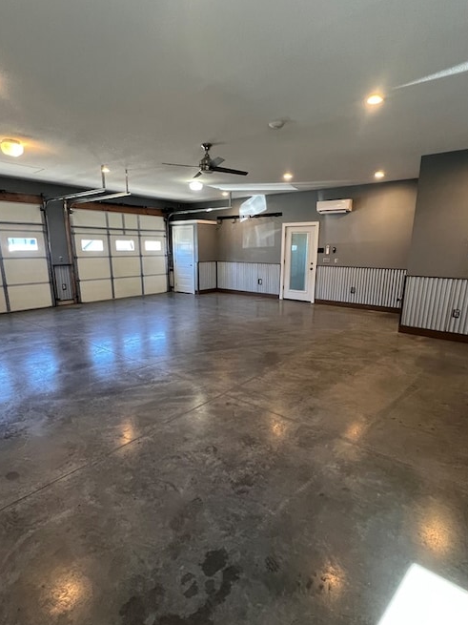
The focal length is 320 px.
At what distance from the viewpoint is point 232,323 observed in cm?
612

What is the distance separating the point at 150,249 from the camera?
9755mm

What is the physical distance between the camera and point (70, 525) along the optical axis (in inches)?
65.8

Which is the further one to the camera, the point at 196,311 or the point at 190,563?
the point at 196,311

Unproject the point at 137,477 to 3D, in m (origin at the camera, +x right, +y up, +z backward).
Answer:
(-0.62, -1.06, -2.03)

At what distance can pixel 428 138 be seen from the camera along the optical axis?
13.6 feet

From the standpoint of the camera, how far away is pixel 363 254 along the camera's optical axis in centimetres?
733

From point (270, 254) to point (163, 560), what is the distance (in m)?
8.06

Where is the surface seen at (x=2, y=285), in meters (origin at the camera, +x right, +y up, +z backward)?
(-4.98, 0.55, -7.03)

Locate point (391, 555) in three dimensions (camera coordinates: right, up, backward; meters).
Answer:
(0.76, -1.17, -1.49)

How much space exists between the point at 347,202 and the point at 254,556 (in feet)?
23.4

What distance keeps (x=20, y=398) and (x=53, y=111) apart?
2907 mm

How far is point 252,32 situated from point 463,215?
4.10m

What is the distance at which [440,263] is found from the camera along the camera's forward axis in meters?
4.97

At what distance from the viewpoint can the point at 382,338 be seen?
16.7ft

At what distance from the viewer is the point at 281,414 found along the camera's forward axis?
9.09ft

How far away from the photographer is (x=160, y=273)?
1015 centimetres

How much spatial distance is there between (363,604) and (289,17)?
10.0 ft

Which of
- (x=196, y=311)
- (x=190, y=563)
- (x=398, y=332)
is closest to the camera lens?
(x=190, y=563)

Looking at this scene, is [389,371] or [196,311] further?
[196,311]

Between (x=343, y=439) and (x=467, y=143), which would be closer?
(x=343, y=439)

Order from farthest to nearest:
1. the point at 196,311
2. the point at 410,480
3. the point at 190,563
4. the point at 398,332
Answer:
the point at 196,311, the point at 398,332, the point at 410,480, the point at 190,563

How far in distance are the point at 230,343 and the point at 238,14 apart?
3.67 metres
